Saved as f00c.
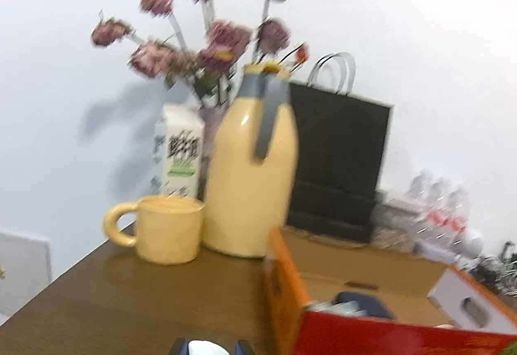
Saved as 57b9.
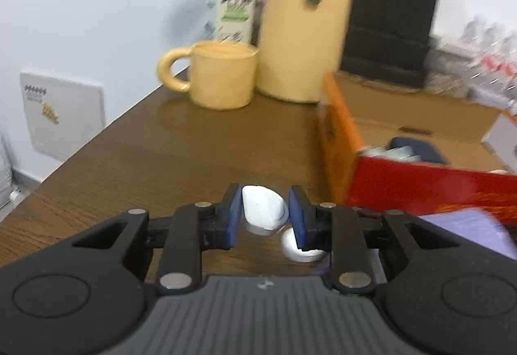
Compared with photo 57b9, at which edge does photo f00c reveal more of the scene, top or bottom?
top
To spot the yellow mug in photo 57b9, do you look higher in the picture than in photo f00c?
yes
